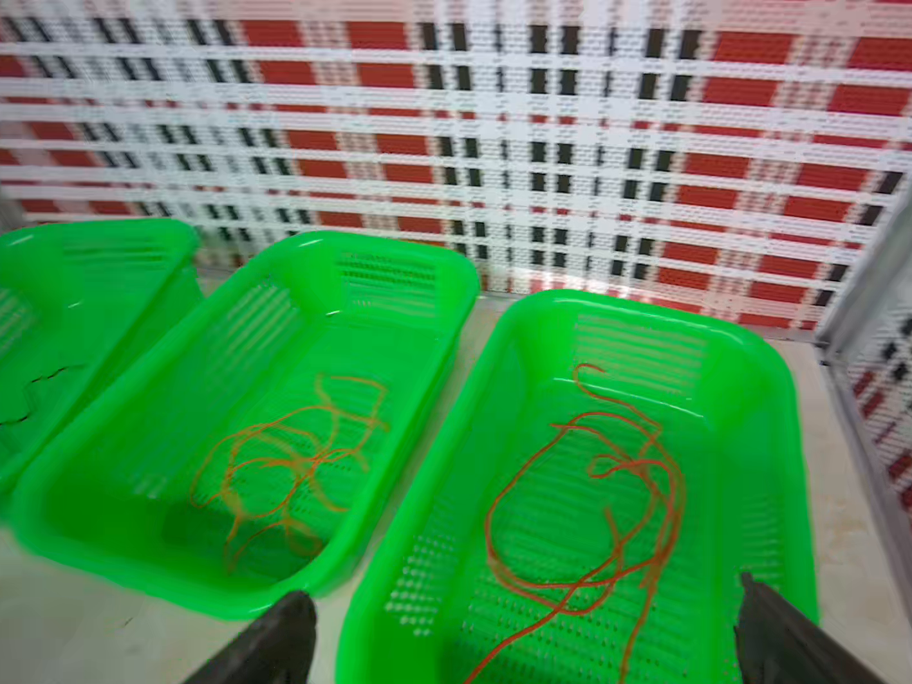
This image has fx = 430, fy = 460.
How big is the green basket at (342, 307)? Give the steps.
Actual span ≈ 38.6 cm
Opposite edges: (155, 595), (325, 232)
Apparent span = √((325 - 155)² + (595 - 232)²) = 401 px
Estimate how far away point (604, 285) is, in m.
0.610
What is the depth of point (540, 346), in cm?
46.2
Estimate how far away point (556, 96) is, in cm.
45.3
